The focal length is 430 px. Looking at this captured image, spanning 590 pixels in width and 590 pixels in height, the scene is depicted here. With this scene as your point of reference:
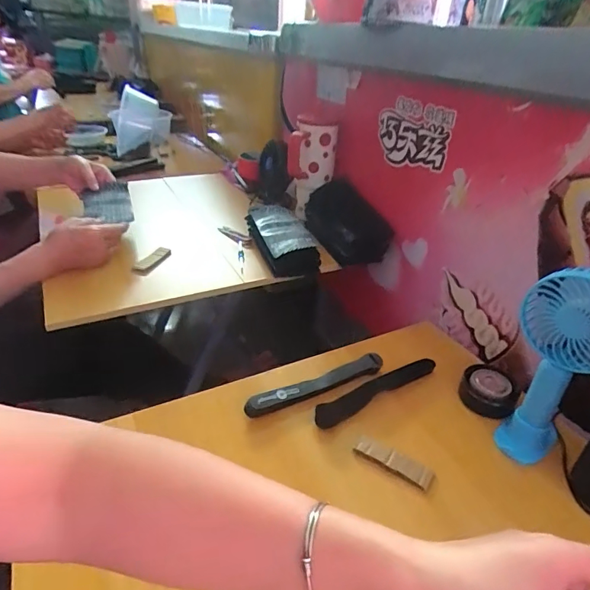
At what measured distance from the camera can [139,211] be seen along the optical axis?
1.44 m

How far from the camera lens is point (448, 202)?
29.85 inches

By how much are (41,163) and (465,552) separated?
136.1 cm

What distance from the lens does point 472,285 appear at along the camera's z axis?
706mm

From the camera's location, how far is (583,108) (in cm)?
53.6

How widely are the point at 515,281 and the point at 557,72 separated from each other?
707mm

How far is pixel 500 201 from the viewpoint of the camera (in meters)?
0.66

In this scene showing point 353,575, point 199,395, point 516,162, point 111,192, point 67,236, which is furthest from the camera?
point 111,192

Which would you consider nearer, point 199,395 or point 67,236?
point 199,395

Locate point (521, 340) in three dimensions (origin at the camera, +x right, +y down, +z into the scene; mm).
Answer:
(334, 68, 634)

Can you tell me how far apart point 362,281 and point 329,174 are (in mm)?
271

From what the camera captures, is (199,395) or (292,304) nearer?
(199,395)

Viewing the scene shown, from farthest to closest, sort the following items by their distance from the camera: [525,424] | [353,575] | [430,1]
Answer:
[430,1], [525,424], [353,575]

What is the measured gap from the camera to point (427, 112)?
78.1cm

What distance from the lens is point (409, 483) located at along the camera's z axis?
1.513 feet

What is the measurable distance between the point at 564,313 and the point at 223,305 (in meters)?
0.72

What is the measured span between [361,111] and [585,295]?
72.3 cm

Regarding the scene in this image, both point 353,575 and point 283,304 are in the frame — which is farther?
point 283,304

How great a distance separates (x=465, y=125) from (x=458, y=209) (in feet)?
0.44

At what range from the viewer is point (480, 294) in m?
0.69

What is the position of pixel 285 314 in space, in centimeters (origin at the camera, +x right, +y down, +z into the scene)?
(-2.2, 4.6, 102.0)

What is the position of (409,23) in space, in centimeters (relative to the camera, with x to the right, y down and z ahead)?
(25.2, -59.6, 94.7)

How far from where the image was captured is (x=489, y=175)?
671 mm
